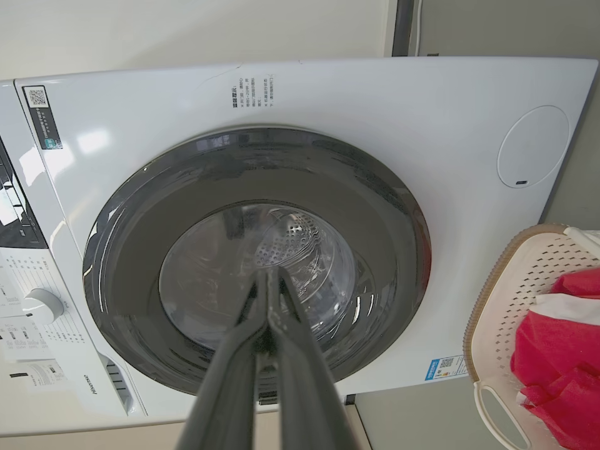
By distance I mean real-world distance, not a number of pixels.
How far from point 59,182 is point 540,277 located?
64.5cm

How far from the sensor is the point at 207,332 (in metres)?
0.494

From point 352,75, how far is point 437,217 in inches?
9.18

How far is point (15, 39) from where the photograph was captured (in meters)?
0.460

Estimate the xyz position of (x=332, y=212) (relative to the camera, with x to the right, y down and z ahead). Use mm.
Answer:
(39, -16, 388)

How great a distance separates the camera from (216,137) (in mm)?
312

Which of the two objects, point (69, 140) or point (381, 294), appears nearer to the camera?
point (69, 140)

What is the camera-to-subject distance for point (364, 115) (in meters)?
0.365

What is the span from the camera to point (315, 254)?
0.479 m

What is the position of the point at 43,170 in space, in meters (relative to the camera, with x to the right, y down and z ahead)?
(-0.316, -0.068, 0.334)

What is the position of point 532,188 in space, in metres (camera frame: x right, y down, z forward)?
(0.325, -0.052, 0.456)

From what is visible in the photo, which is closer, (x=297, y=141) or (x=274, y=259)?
(x=297, y=141)

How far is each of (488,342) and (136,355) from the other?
0.543 m

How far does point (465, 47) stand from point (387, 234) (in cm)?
38.1

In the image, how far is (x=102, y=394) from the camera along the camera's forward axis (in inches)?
21.09

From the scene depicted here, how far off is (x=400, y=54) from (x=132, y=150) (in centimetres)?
53.0

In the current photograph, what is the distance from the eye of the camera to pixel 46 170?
334mm

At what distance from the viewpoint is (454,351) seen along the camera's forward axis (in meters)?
0.619

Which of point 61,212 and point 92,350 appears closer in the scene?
point 61,212

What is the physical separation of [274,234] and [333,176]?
0.468 feet

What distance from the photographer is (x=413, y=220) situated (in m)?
0.398
